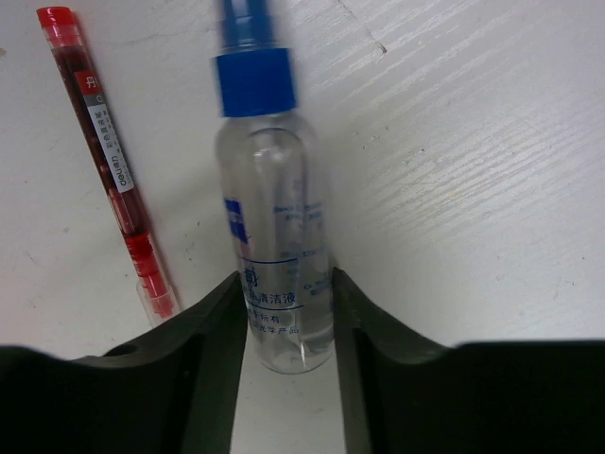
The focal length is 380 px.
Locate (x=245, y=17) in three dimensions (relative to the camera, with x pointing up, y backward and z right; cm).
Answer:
(6.4, -11.2, -1.8)

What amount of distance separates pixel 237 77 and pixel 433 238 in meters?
0.09

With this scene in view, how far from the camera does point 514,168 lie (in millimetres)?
130

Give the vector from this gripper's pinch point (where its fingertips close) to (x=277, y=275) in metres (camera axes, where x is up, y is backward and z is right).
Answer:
(0.004, 0.025, -0.004)

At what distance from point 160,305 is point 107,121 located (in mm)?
74

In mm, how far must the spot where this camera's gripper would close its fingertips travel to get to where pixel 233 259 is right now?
24

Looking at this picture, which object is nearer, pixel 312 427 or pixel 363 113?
pixel 363 113

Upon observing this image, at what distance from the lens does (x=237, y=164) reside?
11.2 centimetres

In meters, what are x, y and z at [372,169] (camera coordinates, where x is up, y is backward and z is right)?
(0.021, -0.132, 0.024)

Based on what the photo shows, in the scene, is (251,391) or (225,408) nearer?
(225,408)

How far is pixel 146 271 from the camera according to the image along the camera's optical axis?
146mm

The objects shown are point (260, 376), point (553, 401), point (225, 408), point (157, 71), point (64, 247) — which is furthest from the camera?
point (260, 376)

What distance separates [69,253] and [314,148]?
0.11 m

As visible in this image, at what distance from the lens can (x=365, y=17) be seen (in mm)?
112

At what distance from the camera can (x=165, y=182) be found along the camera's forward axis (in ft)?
0.45

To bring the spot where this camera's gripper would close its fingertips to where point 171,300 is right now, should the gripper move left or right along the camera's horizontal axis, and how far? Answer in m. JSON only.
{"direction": "left", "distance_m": 0.050}

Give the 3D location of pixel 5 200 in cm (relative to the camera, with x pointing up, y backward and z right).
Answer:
(1.1, -14.3, -11.6)

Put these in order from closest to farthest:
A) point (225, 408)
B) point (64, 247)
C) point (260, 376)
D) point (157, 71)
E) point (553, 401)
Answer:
point (553, 401), point (225, 408), point (157, 71), point (64, 247), point (260, 376)

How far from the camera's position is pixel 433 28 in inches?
4.44

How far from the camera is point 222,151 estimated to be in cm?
12.8

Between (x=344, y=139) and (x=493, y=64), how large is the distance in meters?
0.05

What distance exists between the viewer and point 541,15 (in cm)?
11.0

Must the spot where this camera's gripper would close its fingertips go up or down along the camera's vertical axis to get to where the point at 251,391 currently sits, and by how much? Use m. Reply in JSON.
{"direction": "down", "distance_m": 0.059}

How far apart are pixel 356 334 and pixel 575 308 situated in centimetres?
12.3

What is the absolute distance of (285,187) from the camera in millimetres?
114

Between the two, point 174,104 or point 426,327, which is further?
point 426,327
